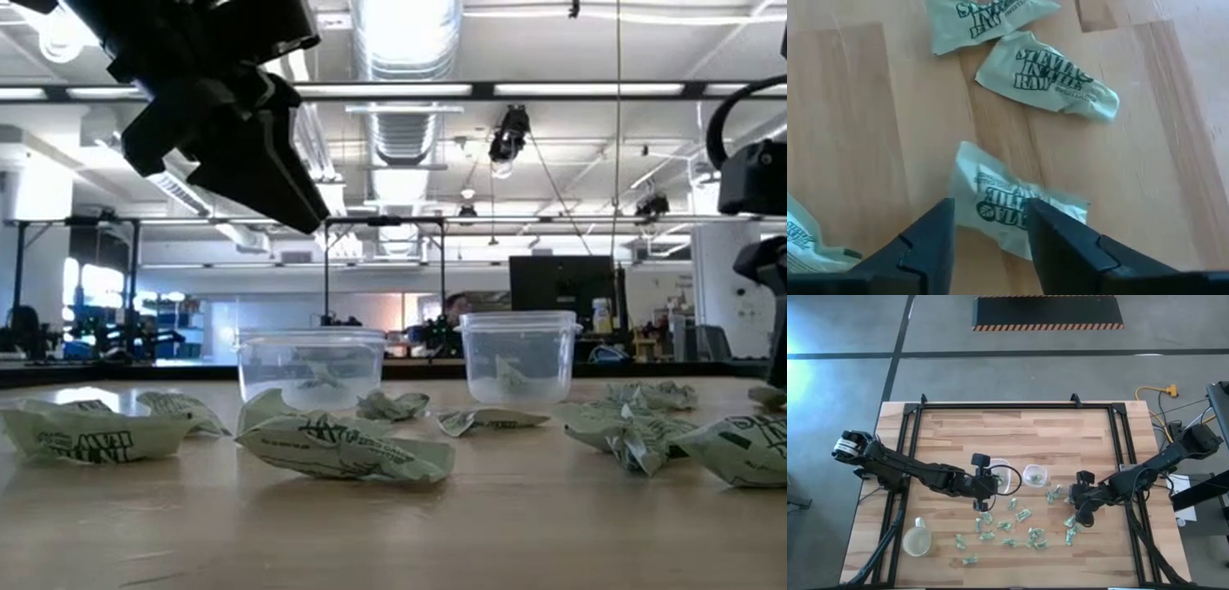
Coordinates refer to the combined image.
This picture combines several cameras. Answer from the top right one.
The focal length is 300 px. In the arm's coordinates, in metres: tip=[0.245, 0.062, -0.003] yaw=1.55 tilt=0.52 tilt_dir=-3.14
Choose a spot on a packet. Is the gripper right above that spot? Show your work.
Packet: at (1019, 210)
Going straight down, the gripper lands at: (998, 213)
Gap right in the picture ≈ 0.008 m
Gap up in the picture ≈ 0.001 m
Picture right, in the arm's axes = (cos(yaw), sin(yaw)) = (cos(1.55), sin(1.55)) = (0.021, 1.000)
Picture up, in the arm's axes = (-sin(yaw), cos(yaw)) = (-1.000, 0.021)
Move = gap right * picture right + gap up * picture up = 0.008 * (0.021, 1.000) + 0.001 * (-1.000, 0.021) = (-0.001, 0.008) m
Goal = tip + move = (0.245, 0.062) + (-0.001, 0.008) = (0.244, 0.070) m
Length of the move = sqrt((-0.001)^2 + 0.008^2) = 0.008 m
Lined up (within 0.02 m)? 0.008 < 0.02, so yes
